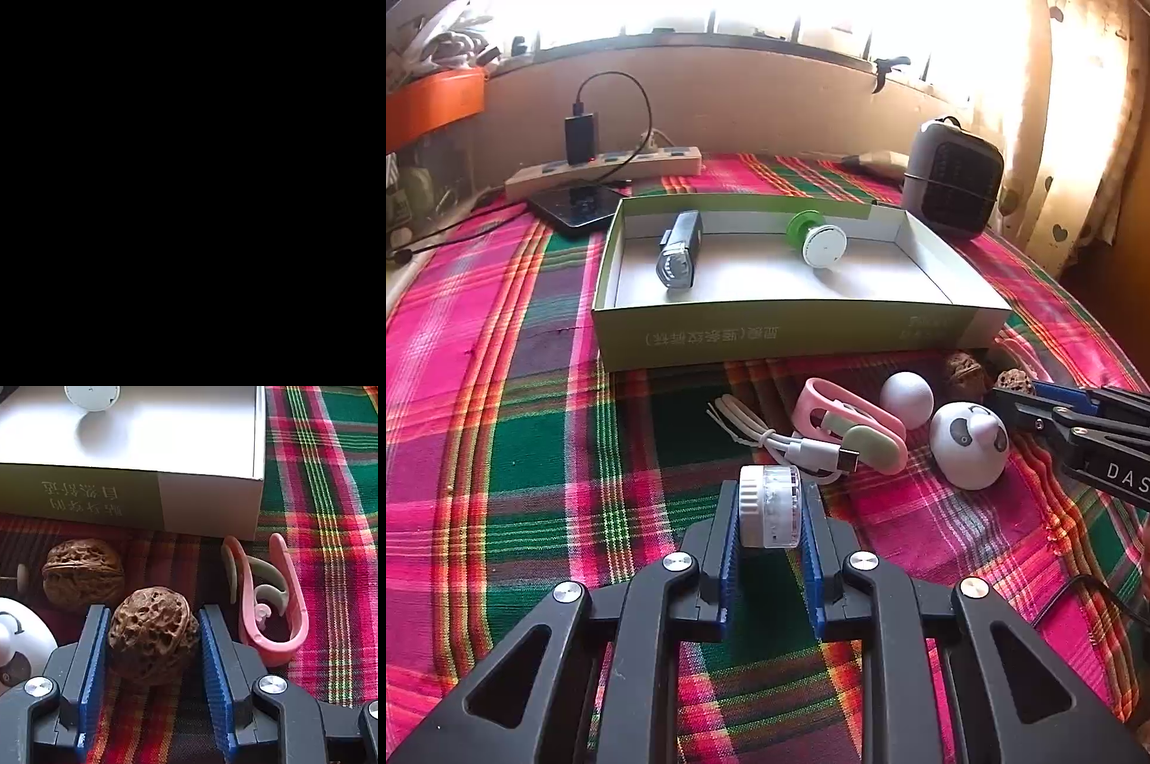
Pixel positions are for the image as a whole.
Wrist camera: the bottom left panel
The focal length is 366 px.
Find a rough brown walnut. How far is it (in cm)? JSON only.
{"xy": [152, 633], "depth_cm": 10.6}
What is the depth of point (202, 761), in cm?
9.7
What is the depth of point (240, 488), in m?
0.126
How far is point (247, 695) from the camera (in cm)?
7.5
